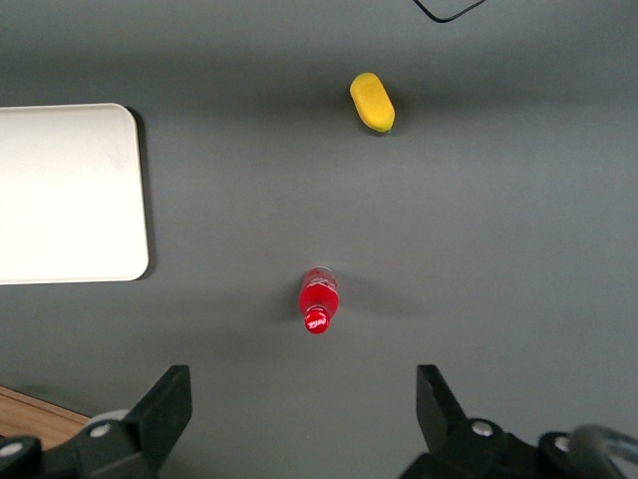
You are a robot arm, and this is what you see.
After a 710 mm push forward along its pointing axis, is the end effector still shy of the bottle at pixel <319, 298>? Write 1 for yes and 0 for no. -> 0
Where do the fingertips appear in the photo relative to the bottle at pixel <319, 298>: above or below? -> below
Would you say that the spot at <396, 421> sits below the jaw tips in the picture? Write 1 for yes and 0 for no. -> 1
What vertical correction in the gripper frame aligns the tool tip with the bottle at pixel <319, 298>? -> down by 56 mm
